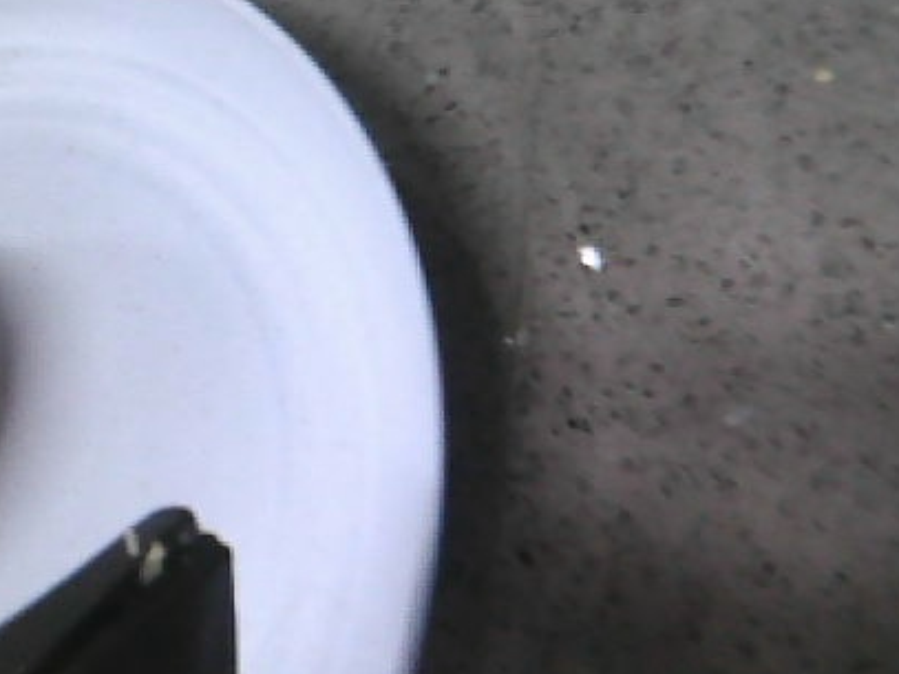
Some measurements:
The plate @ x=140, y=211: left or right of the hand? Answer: left
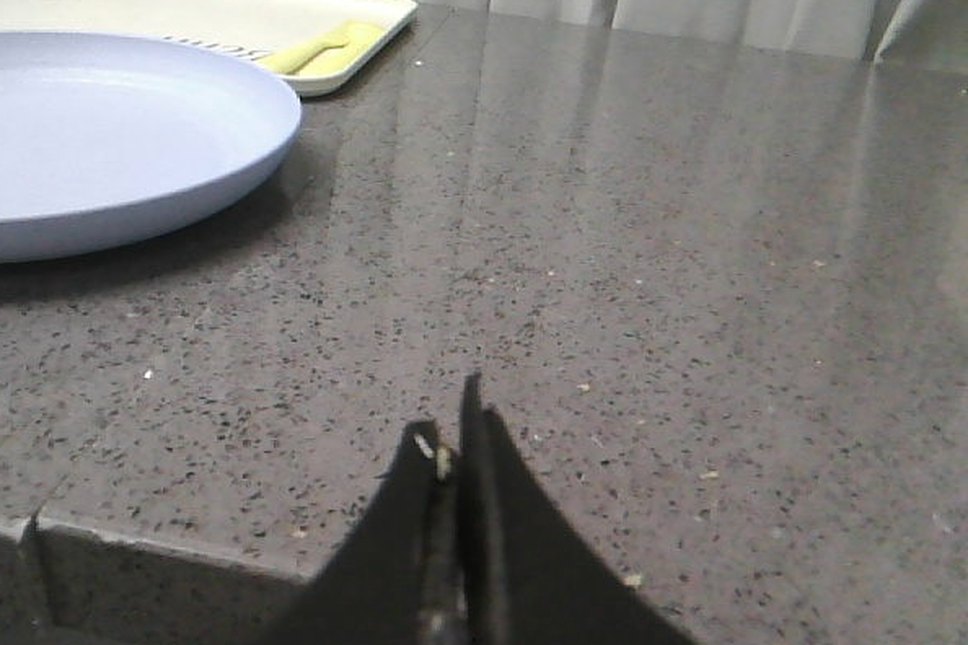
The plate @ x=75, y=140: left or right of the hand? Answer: left
